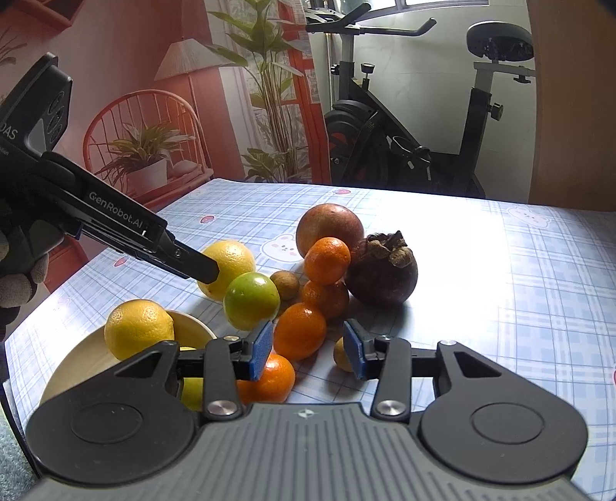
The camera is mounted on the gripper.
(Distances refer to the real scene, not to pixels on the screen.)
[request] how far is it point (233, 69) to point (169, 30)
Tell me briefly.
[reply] Straight line: 27.3 cm.
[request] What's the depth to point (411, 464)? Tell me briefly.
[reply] It's roughly 3.8 cm from the lens.
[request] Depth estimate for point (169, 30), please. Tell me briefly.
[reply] Roughly 62.5 cm.
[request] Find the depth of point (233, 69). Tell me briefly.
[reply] Its depth is about 81.1 cm.
